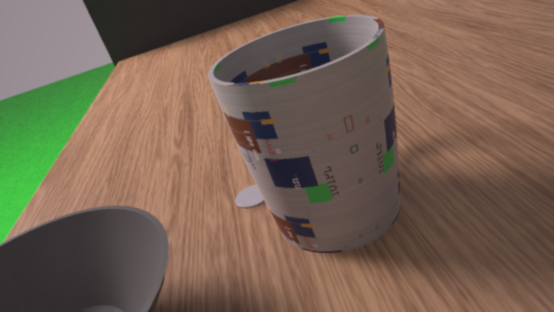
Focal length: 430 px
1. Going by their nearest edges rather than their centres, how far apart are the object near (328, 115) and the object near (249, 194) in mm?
about 16mm
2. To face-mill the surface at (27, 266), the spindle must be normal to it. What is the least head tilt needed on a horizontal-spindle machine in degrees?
about 38 degrees
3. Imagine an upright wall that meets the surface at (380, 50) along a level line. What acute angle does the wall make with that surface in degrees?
about 1 degree
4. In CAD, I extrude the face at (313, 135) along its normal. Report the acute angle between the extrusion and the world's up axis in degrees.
about 87 degrees
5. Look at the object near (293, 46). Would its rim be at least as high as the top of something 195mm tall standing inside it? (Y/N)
N
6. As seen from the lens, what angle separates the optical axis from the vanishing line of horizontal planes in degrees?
about 28 degrees
